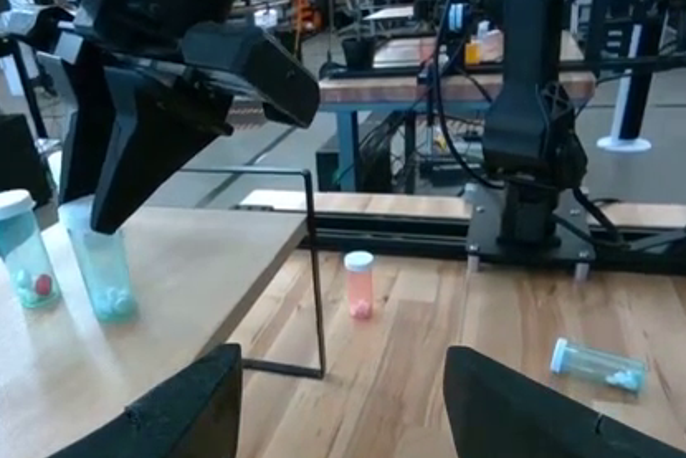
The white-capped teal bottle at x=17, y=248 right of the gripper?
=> No
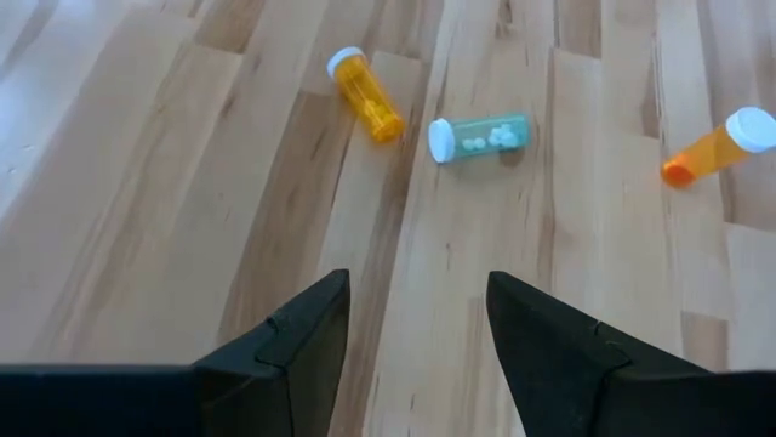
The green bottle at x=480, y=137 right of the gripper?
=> Yes
